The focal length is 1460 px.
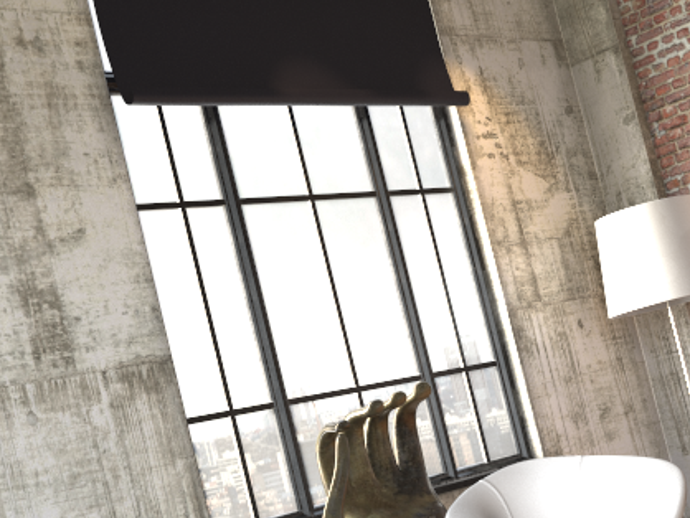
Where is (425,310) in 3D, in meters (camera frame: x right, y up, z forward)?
(0.44, -0.29, 8.15)

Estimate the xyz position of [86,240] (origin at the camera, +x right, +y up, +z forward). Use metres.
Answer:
(-1.15, 0.08, 6.51)

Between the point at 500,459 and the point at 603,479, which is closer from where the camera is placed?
the point at 603,479

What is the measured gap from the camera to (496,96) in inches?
352

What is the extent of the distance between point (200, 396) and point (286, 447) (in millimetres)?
554

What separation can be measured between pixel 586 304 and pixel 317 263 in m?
2.15

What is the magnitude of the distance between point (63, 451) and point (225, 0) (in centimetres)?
260

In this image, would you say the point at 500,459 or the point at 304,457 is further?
the point at 500,459

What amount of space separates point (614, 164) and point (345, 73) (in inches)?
87.9

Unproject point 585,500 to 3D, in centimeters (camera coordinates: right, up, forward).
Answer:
(104, -105, 633)

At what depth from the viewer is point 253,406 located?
7.06m

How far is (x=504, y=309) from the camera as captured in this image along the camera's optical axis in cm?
849

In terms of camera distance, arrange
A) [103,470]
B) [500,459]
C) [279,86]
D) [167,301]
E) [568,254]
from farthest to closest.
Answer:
1. [568,254]
2. [500,459]
3. [279,86]
4. [167,301]
5. [103,470]

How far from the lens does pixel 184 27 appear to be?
728cm

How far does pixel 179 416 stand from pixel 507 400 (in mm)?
2483

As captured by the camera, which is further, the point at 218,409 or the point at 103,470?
the point at 218,409

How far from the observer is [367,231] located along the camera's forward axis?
799cm

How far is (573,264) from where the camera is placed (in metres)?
9.06

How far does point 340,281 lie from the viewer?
25.4 feet

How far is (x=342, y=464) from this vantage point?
636 cm

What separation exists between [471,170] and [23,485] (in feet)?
12.0

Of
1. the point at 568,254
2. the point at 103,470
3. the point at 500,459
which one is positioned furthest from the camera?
the point at 568,254

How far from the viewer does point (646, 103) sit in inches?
368
